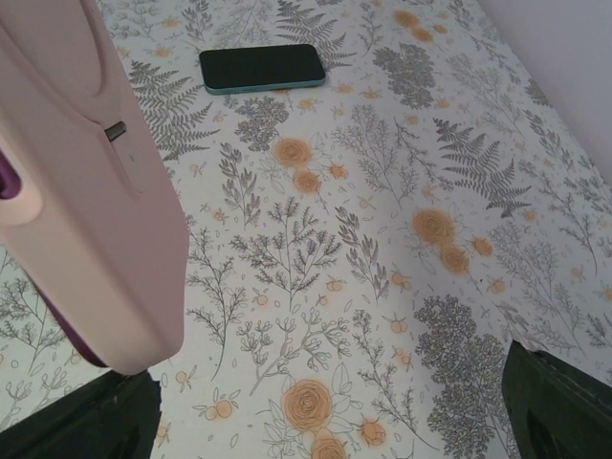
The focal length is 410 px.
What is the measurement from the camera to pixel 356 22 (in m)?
0.59

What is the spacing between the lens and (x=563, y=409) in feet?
0.24

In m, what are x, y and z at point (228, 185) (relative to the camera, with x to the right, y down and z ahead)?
(-0.078, -0.044, 0.424)

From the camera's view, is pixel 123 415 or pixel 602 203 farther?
pixel 602 203

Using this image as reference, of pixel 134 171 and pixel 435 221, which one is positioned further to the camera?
pixel 435 221

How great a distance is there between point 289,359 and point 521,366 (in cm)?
27.6

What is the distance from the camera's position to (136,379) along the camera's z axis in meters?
0.09

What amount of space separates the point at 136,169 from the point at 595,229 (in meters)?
0.52

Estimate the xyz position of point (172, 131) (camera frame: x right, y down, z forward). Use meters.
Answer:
(-0.142, -0.105, 0.450)

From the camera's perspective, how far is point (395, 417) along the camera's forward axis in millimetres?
330

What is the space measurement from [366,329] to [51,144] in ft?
1.07

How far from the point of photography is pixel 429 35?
0.60 meters

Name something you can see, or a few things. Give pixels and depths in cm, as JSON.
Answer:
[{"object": "case", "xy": [69, 191], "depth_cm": 7.0}]

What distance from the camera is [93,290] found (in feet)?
0.24

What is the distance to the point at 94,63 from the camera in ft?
0.32

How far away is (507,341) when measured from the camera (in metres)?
0.37

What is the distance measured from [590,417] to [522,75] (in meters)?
0.64

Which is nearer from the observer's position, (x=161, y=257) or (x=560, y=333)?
(x=161, y=257)
